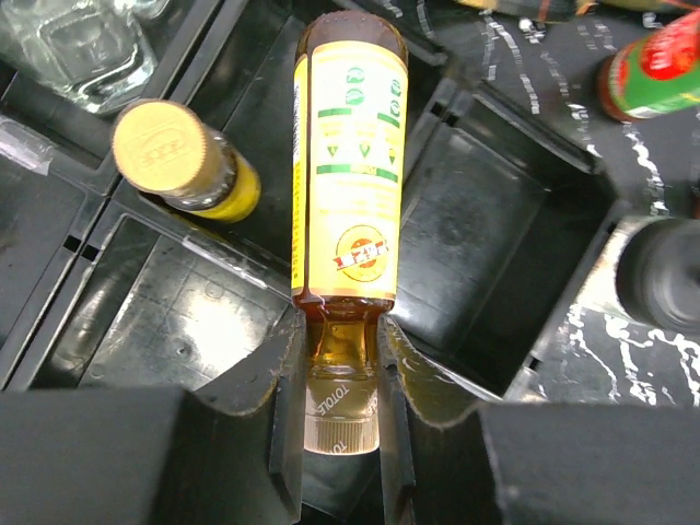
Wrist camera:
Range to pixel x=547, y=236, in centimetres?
About 28.3 cm.

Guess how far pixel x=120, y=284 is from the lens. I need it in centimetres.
Looks like 25.9 cm.

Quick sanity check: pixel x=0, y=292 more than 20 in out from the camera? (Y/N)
N

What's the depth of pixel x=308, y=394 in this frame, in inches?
Roughly 5.2 in from the viewpoint.

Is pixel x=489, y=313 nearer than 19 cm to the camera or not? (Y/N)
N

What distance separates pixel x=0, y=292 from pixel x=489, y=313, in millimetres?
331 mm

